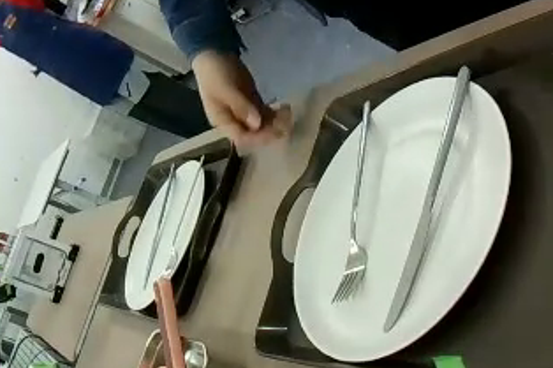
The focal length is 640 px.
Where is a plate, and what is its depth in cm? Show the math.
Pixel: (178, 222)
Opposite edges: (128, 305), (200, 162)
Span in the image = √((200 − 128)² + (305 − 162)²) = 160 px
Real span ≈ 26.0 cm
Distance from the camera = focal length × real span / span in the image = 640 × 26.0 / 160 = 104.0 cm
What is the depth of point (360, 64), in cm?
267.0
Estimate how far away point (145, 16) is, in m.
4.231
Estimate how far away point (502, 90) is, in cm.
50.1
